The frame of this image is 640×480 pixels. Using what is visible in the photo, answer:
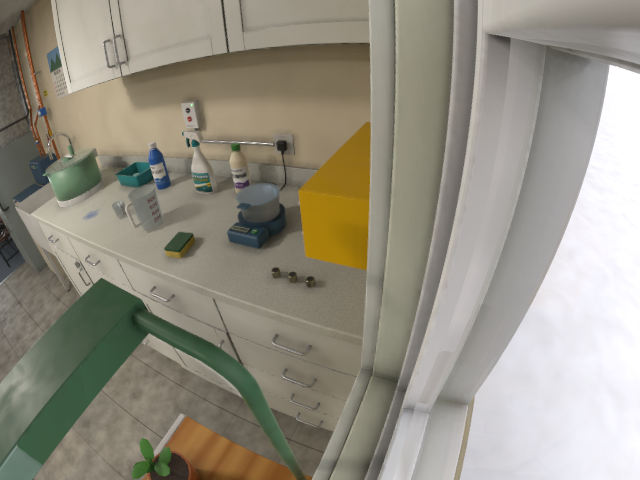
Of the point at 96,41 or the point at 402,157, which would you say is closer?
the point at 402,157

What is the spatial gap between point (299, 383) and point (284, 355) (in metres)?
0.10

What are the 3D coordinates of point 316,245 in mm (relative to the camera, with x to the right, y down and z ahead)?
(-5, 8, 478)

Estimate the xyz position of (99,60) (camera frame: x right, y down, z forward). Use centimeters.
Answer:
(-83.1, -67.6, 87.4)

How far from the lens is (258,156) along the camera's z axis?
1264mm

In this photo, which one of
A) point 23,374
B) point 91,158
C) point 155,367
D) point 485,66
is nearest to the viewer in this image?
point 485,66

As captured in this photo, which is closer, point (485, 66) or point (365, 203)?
point (485, 66)

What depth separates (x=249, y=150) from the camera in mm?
1264

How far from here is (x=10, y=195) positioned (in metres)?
1.90

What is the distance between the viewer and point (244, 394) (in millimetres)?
179

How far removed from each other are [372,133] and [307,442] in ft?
4.71

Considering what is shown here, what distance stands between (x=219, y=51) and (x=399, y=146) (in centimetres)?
73.6

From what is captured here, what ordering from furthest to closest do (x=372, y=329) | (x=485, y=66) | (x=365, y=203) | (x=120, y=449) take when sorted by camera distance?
(x=120, y=449) > (x=365, y=203) > (x=372, y=329) > (x=485, y=66)

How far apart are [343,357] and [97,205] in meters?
1.33

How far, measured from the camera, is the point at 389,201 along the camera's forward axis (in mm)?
243

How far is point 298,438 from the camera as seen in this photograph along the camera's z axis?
49.91 inches

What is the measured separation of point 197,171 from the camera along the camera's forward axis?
119.9cm

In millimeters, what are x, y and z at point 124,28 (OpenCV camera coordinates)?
(-646, -699, 758)

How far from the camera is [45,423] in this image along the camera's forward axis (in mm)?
123

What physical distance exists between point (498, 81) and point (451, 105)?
4.9 cm

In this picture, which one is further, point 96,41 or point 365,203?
point 96,41

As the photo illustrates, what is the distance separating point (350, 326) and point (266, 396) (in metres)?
0.74

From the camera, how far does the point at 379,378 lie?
0.37 m
